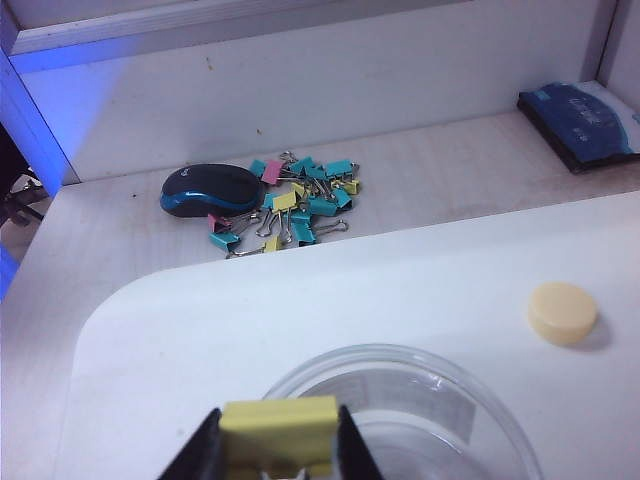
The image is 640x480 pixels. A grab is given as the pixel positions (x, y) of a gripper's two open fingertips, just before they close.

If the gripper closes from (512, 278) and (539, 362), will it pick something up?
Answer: No

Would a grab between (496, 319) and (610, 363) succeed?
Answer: No

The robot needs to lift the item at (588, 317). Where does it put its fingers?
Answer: [[507, 297], [617, 335]]

